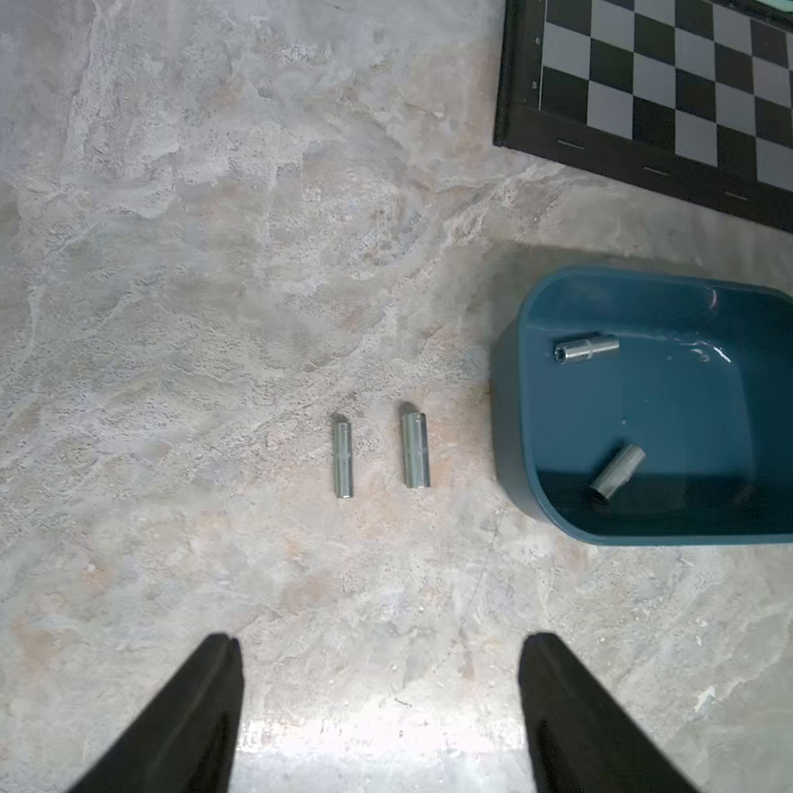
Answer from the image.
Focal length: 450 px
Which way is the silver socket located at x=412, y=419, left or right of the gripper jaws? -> right
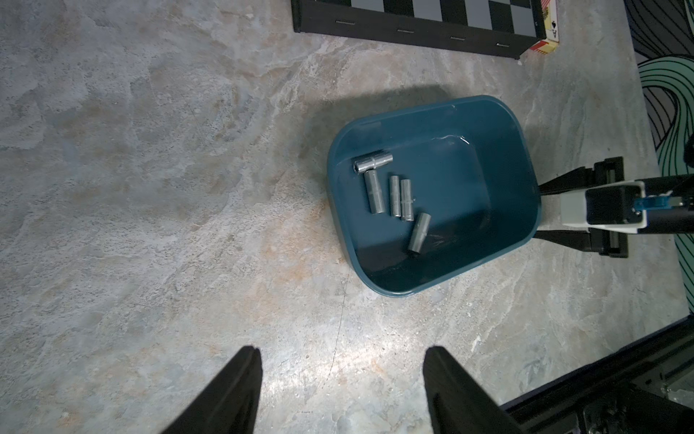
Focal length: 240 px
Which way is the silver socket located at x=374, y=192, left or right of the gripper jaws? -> right
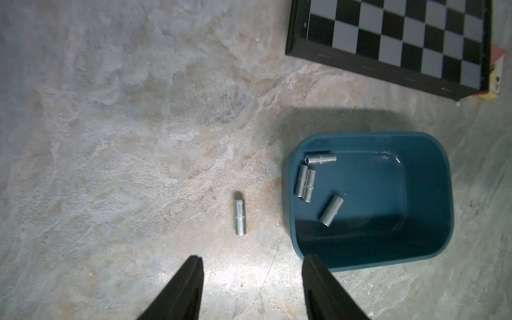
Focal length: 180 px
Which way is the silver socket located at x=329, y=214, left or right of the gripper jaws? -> right
